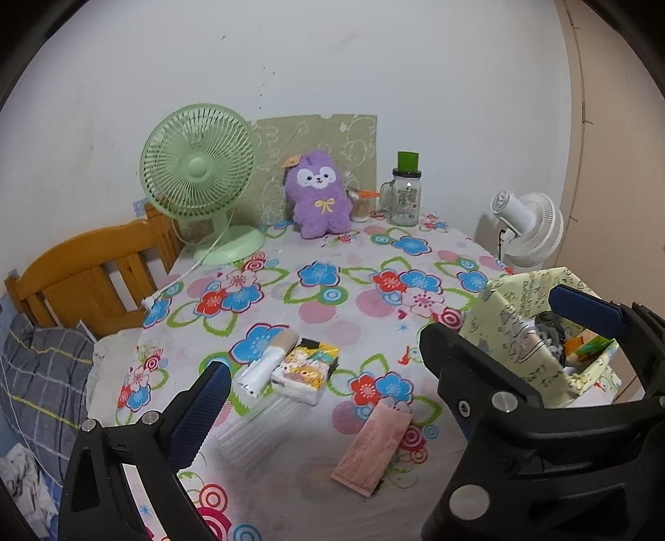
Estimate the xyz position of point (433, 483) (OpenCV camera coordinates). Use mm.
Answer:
(89, 175, 171)

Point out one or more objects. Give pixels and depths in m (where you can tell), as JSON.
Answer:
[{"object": "tissue pack", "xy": [306, 369], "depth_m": 0.248}, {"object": "small cup", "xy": [360, 206], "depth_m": 0.628}, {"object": "green desk fan", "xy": [200, 167], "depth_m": 0.343}, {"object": "white fan", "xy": [528, 225], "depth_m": 0.671}, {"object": "wooden chair", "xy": [92, 275]}, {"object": "folded pink cloth", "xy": [372, 450], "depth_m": 0.199}]

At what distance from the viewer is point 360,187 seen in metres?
0.684

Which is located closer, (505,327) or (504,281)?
(505,327)

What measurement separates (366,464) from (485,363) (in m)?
0.182

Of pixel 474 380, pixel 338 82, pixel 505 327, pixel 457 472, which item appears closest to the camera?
pixel 457 472

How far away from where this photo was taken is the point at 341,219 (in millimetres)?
573

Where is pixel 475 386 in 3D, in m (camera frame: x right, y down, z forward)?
(0.039, 0.027, 0.060)

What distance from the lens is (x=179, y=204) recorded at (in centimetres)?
37.2

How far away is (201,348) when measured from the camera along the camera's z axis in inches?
12.37

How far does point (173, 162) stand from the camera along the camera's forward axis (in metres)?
0.325

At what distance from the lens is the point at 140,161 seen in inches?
11.85

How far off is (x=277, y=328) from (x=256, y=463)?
7.40 inches

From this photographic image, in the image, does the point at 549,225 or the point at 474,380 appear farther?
the point at 549,225

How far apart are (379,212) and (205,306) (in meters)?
0.535

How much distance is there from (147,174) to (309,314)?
379mm

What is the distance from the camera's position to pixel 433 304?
0.376m

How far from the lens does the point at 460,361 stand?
0.238 ft
